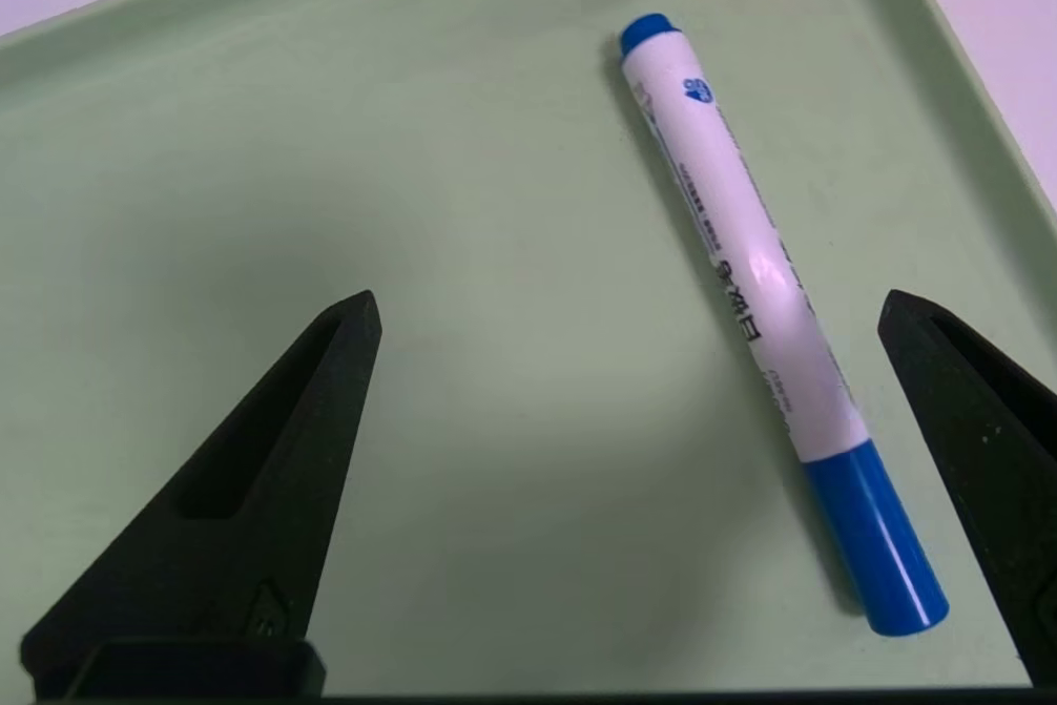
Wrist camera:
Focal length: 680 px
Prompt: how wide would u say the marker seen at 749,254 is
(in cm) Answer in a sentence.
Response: The span of the marker seen at 749,254 from edge to edge is 1.5 cm.

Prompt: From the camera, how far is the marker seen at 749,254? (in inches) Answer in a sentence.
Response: Seen from the camera, the marker seen at 749,254 lies at a depth of 5.8 in.

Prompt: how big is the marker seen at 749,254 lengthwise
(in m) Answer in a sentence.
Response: The true length of the marker seen at 749,254, not its pixel size, is 0.145 m.

